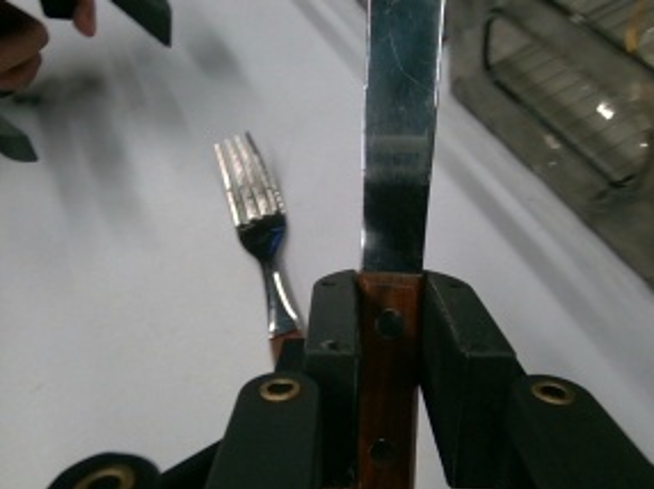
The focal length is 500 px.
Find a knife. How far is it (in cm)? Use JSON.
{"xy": [403, 51], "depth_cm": 8.4}
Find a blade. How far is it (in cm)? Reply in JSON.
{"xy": [389, 103], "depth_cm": 8.6}
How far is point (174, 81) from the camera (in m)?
0.306
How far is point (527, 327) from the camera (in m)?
0.183
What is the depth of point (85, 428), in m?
0.200
